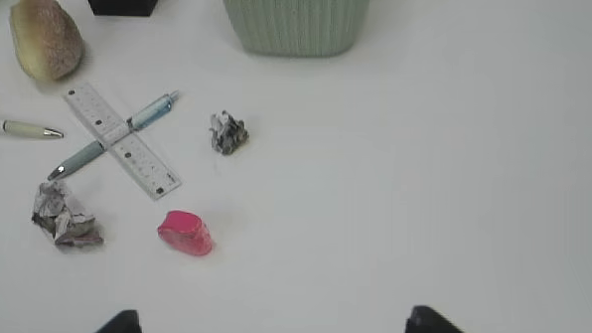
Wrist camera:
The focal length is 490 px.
Does moving the pink sharpener to the image centre require increasing its x-coordinate?
Answer: Yes
Which direction, left or right, do you sweep the pink sharpener to get it closer to the gripper, as the camera sees it?
Answer: Right
